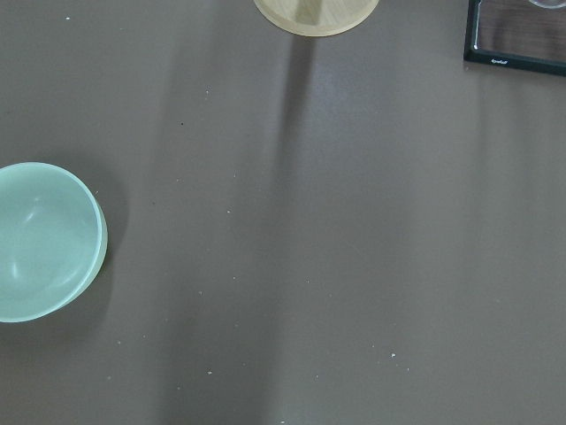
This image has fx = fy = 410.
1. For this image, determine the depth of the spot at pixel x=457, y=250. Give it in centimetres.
39.1
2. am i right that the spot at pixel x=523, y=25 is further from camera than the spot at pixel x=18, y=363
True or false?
True
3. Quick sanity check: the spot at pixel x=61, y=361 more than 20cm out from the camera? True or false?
True
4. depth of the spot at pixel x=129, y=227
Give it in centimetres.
39.9
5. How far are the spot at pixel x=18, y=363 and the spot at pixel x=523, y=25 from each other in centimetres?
60.3
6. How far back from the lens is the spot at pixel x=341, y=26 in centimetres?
43.8
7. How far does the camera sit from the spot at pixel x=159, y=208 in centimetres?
40.3
